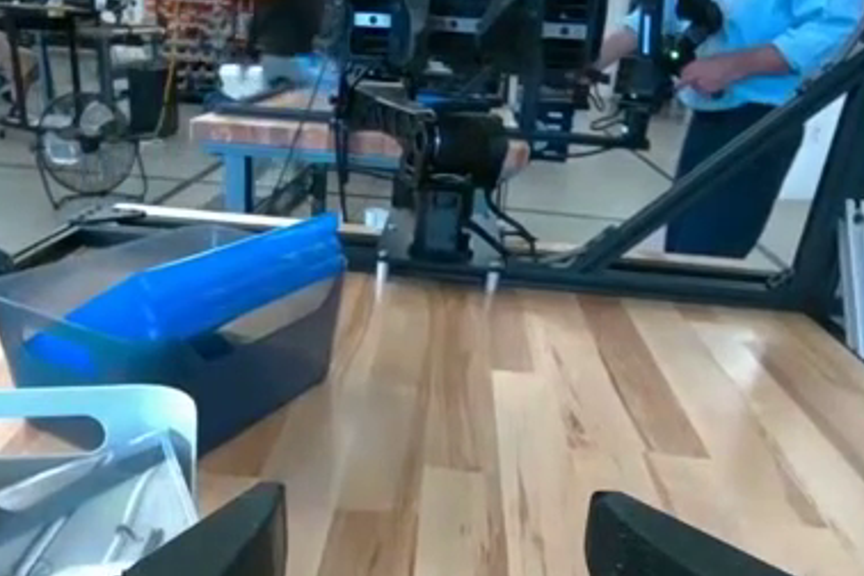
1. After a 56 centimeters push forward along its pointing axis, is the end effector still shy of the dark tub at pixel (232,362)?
no
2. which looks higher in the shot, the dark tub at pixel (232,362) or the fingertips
In the shot, the dark tub at pixel (232,362) appears higher than the fingertips.
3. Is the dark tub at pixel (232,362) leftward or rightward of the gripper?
For the dark tub at pixel (232,362), it's left.
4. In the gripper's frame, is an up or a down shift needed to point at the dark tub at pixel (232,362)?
Move the gripper down.
